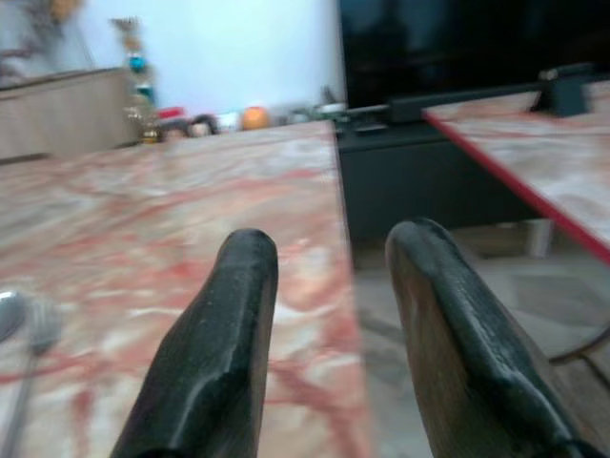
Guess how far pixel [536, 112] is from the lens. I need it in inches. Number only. 27.5
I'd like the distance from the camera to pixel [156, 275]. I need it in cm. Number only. 37.4
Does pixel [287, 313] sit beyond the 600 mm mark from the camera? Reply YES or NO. NO
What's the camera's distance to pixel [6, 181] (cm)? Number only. 82.4
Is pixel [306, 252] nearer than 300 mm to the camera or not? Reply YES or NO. NO
